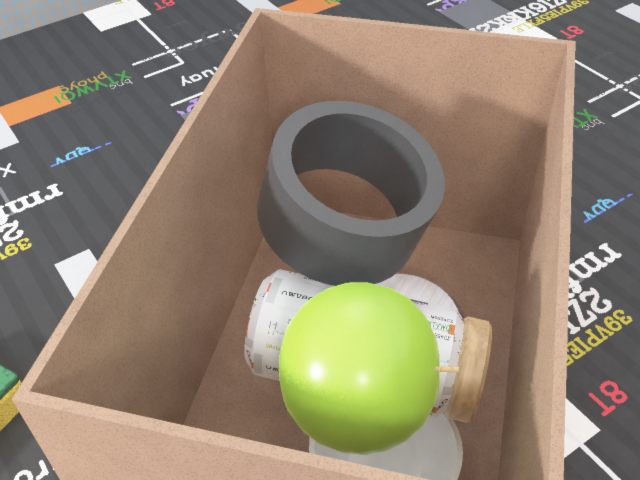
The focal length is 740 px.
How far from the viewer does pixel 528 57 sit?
1.476 feet

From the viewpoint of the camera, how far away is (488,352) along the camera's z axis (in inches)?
15.02

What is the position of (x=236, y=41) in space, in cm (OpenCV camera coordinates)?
(-5.1, -12.1, 45.0)

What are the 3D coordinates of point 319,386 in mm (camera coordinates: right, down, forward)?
(0, 61, 310)

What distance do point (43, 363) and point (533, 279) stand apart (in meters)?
0.258

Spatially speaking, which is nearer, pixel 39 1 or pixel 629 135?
pixel 629 135

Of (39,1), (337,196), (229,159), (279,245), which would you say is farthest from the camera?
(39,1)

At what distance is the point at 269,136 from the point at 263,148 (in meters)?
0.015

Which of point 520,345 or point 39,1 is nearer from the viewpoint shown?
point 520,345

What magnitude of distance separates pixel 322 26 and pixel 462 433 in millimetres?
268

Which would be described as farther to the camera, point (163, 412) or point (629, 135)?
point (629, 135)

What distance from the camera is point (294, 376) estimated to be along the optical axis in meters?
0.318

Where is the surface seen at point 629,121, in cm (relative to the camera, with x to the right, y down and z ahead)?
(27.7, -10.6, 66.0)

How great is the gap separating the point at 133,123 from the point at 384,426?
45.6 cm

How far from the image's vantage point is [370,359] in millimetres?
306

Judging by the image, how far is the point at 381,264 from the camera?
395 mm

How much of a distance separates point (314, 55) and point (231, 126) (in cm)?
7.9

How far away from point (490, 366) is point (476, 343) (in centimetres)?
10.5

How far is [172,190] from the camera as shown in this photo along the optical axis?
1.251 ft

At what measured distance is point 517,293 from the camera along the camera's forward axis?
1.645ft

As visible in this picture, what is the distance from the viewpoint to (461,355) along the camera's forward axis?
381mm

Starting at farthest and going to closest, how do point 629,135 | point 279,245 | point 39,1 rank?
point 39,1 → point 629,135 → point 279,245

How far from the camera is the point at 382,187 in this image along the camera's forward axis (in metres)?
0.453
